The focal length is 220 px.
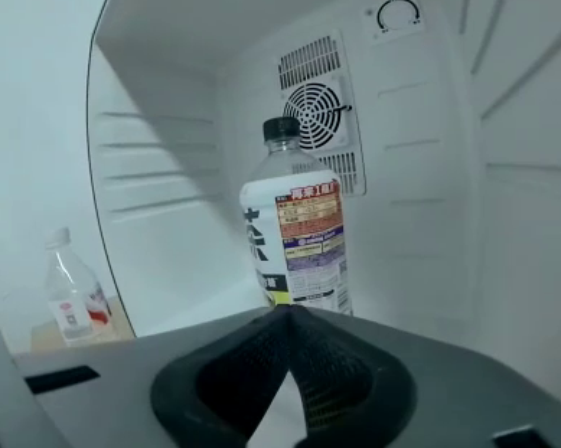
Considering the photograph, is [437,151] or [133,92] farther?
[133,92]

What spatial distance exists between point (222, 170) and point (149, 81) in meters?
0.18

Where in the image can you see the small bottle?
(77, 290)

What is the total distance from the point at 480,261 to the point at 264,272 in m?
0.21

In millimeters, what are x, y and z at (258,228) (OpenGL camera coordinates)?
(-15, -3, -154)

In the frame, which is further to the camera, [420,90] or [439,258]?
[439,258]

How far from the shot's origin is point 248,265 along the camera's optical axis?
408 millimetres

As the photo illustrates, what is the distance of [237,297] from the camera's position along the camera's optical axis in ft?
1.29

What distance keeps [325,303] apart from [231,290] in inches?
10.30

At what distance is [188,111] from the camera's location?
294mm

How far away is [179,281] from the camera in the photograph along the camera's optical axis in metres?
0.31

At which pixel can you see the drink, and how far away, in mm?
[297,232], 147 mm

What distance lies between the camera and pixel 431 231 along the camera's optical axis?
0.20 m

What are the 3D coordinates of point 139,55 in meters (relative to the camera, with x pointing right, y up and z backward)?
(-0.201, 0.228, -0.219)

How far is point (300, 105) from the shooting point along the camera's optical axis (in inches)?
9.73

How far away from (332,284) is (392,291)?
13.1 cm

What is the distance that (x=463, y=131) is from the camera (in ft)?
0.51

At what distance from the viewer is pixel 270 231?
15.0 cm

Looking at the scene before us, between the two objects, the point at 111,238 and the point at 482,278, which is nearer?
the point at 482,278
